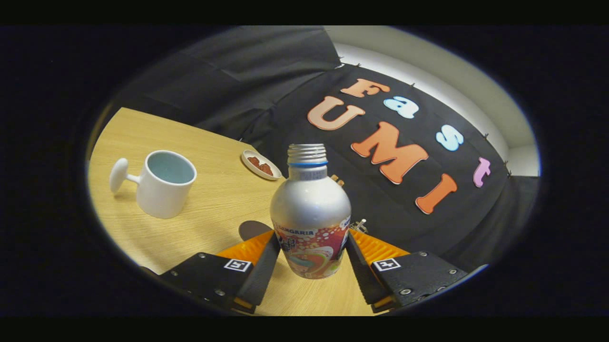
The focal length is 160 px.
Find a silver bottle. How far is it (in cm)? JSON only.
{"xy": [310, 209], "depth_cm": 10.1}
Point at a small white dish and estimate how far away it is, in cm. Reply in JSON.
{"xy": [260, 165], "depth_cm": 61.3}
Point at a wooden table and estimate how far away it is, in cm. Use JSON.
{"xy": [214, 209], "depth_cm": 24.5}
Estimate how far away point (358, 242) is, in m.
0.115
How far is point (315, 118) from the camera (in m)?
0.858
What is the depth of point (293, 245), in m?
0.112
